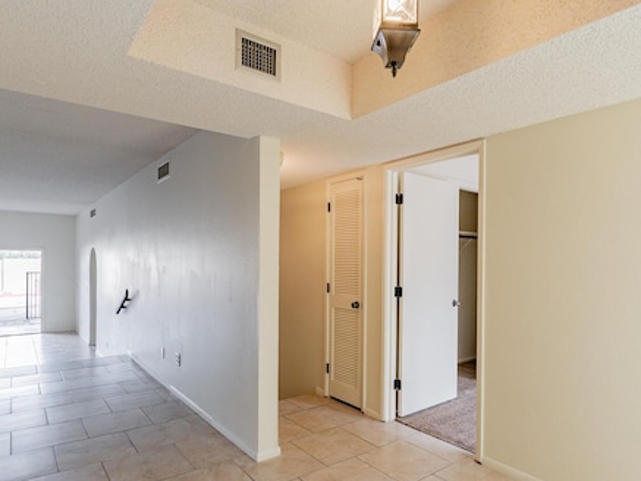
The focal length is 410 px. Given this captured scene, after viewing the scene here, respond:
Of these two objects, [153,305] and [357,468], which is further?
[153,305]

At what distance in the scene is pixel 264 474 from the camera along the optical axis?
8.27 feet

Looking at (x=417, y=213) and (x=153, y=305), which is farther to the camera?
(x=153, y=305)

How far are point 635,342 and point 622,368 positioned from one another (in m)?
0.16

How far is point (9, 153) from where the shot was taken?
4176 millimetres

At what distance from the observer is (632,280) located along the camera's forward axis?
206 cm

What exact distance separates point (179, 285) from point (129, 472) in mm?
1805

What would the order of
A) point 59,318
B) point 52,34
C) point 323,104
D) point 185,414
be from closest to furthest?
point 52,34 → point 323,104 → point 185,414 → point 59,318

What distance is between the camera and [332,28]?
6.79ft

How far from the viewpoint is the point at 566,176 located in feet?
7.68

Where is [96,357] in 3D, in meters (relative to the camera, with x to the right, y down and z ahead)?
(-3.31, 1.73, 5.96)

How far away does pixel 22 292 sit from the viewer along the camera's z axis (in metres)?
8.96

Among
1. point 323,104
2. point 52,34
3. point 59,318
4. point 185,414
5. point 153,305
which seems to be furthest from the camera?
point 59,318

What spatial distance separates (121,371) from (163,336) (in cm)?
105

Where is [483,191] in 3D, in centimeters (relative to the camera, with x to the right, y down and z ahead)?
(109, -32, 274)

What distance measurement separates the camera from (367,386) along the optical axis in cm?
359

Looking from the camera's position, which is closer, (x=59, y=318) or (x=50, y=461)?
(x=50, y=461)

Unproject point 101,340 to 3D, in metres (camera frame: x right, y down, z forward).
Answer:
(-3.67, 1.70, 6.80)

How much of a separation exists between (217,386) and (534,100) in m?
2.94

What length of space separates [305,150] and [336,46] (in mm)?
995

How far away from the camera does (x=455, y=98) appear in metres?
2.10

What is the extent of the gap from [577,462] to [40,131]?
455cm

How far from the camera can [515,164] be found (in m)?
2.58
